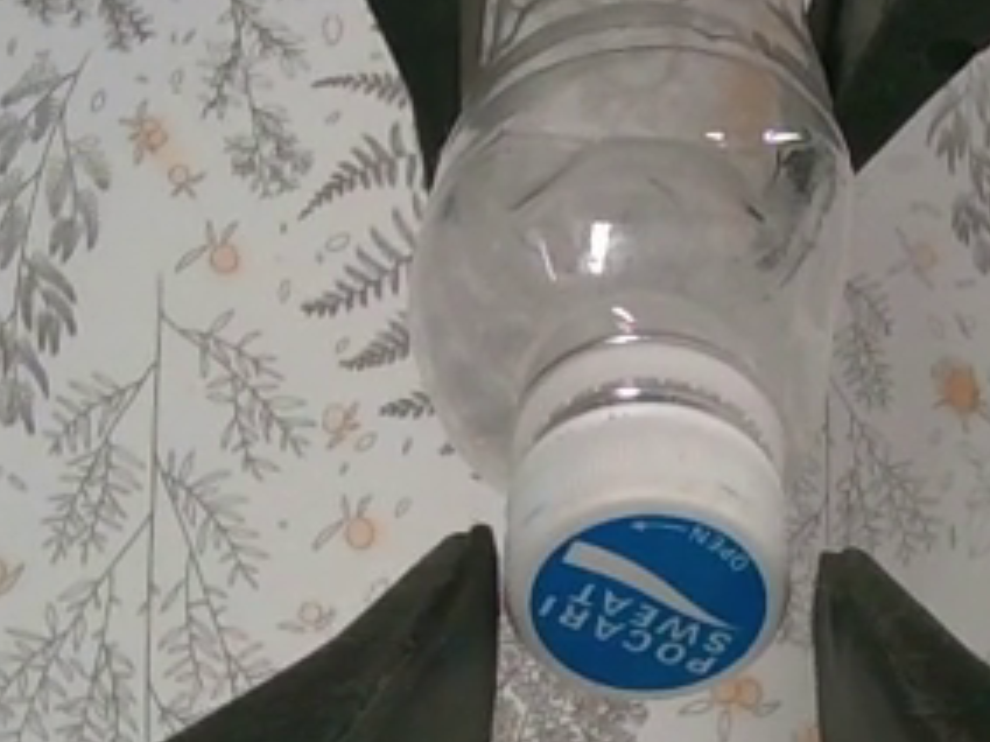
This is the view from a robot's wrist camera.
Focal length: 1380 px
width across the white cap located at (645, 554) ... 3 cm.
shallower of the white cap located at (645, 554) and the bottle located at (638, 222) ... The white cap.
